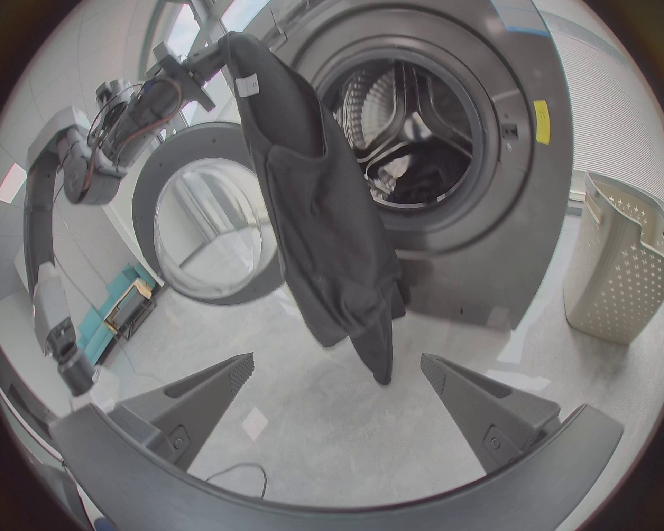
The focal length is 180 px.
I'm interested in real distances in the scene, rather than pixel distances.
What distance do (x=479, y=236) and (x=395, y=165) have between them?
394 millimetres

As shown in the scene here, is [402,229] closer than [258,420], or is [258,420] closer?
[402,229]

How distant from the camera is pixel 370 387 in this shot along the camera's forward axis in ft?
1.32

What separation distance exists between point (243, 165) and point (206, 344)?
91.4cm

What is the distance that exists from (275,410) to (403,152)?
0.88m

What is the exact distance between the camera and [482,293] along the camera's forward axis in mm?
321

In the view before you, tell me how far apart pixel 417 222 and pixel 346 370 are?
427mm

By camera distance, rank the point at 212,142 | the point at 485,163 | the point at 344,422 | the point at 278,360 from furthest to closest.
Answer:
the point at 278,360
the point at 344,422
the point at 212,142
the point at 485,163

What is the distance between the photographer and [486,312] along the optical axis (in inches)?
13.55

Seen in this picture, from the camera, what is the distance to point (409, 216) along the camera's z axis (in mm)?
352

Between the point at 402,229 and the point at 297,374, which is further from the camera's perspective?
the point at 297,374

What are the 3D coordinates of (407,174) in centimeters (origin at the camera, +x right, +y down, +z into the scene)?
(19.5, -23.5, 41.8)

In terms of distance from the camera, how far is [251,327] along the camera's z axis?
2.471ft

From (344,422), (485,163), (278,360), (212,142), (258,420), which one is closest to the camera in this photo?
(485,163)

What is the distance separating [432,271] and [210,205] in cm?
49.5

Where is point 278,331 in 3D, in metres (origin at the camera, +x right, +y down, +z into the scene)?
(-0.216, 0.267, 0.678)

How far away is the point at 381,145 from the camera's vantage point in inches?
19.89

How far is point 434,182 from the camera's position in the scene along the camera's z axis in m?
0.32

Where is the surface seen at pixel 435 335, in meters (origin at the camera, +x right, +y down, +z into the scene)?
(0.285, 0.197, 0.433)

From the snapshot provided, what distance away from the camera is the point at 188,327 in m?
0.97

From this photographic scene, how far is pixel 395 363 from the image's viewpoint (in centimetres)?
42.6

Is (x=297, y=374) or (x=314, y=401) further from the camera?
(x=297, y=374)

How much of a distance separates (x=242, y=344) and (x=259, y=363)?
6.30 inches
